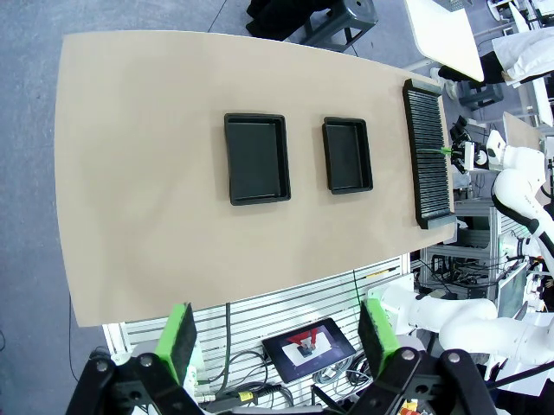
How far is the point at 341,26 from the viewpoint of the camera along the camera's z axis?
1507 millimetres

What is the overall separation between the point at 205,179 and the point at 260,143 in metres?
0.15

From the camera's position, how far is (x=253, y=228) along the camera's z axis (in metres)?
0.67

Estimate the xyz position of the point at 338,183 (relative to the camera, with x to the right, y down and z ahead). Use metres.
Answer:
(0.154, -0.072, 0.776)

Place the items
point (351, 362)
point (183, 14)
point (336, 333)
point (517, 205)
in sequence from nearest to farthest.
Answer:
point (517, 205)
point (336, 333)
point (351, 362)
point (183, 14)

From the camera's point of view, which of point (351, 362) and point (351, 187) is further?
point (351, 362)

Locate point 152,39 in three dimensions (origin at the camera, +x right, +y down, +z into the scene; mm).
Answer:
(-261, -363, 550)

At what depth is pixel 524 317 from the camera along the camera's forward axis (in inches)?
70.01

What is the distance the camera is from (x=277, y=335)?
862 mm

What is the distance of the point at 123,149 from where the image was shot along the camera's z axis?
53.9 centimetres

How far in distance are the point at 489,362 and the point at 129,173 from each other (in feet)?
7.47

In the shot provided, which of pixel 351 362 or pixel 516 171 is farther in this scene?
pixel 351 362

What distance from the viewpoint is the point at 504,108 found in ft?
10.26

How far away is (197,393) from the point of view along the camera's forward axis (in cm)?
69.3

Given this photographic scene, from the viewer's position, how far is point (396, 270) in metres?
1.09

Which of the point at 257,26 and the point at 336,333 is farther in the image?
the point at 257,26

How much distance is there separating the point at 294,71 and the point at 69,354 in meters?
1.57

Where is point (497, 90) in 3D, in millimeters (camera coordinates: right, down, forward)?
(2145, -1186, 2335)

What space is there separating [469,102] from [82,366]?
12.224 ft

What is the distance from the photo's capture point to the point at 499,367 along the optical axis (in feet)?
5.22

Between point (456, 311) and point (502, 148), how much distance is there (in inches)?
19.61

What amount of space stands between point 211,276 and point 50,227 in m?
1.03

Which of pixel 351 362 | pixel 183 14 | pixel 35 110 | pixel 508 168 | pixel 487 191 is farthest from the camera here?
pixel 487 191
